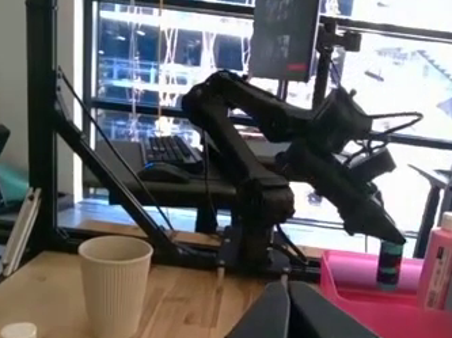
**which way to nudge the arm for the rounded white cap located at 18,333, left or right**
left

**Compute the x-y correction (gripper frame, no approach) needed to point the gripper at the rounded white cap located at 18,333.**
left 0.19 meters; down 0.15 meters

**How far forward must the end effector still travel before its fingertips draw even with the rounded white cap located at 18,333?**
0.20 meters

